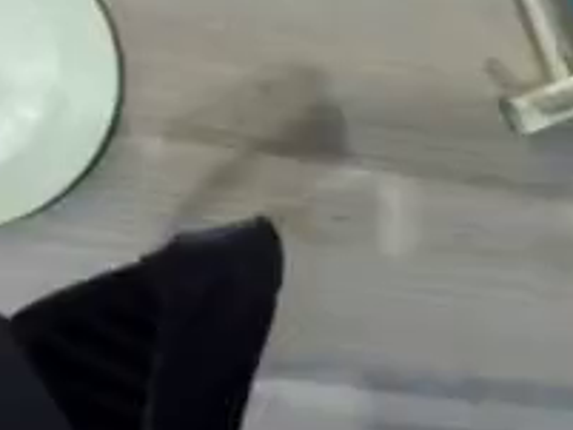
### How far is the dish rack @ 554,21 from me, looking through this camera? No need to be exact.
0.42 meters

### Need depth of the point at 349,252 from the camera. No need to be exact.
0.43 meters

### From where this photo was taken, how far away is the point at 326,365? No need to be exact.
0.43 meters

